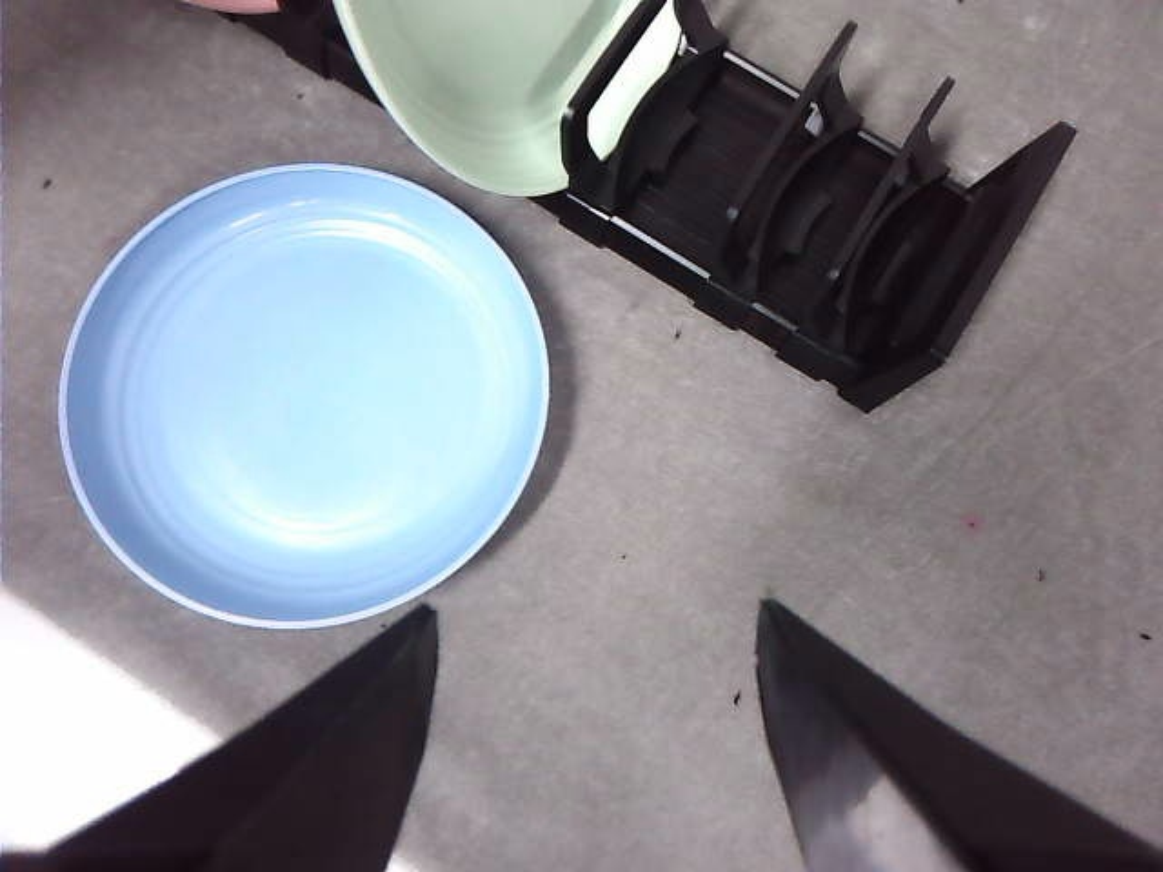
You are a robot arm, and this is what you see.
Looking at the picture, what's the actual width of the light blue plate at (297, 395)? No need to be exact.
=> My estimate is 20cm.
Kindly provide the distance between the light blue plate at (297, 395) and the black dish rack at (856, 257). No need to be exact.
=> ~25cm
